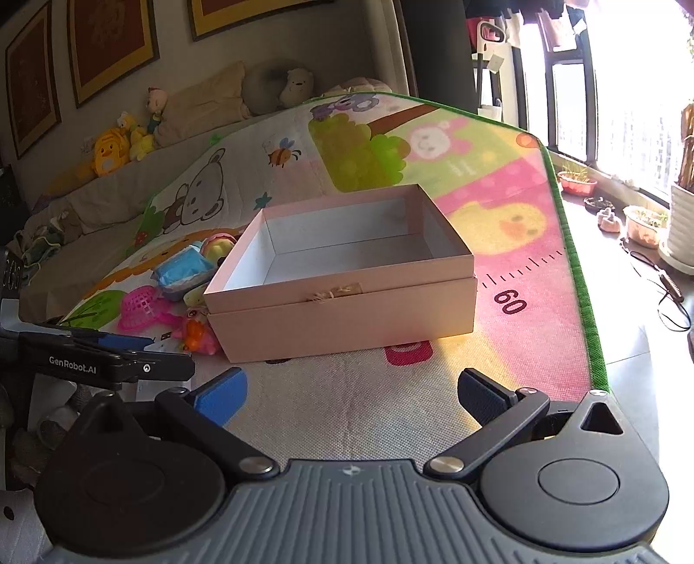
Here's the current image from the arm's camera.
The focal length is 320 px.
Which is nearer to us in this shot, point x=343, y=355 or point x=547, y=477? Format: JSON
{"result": "point x=547, y=477"}
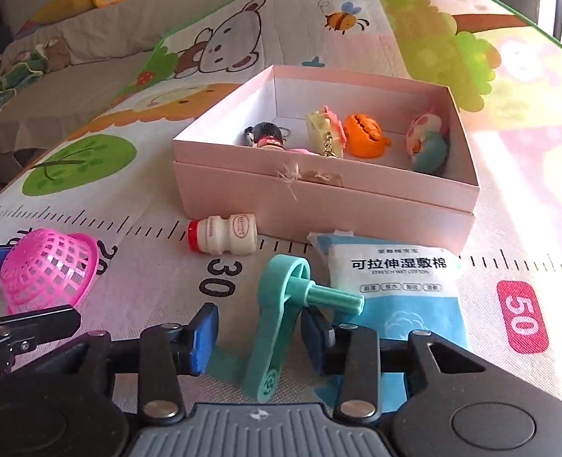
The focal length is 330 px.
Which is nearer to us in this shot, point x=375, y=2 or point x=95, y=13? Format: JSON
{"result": "point x=375, y=2"}
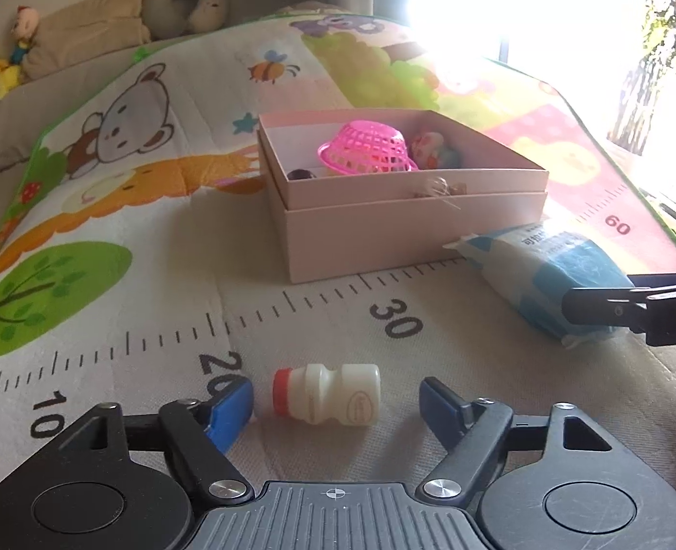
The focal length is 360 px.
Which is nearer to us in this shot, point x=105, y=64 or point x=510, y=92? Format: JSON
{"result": "point x=510, y=92"}
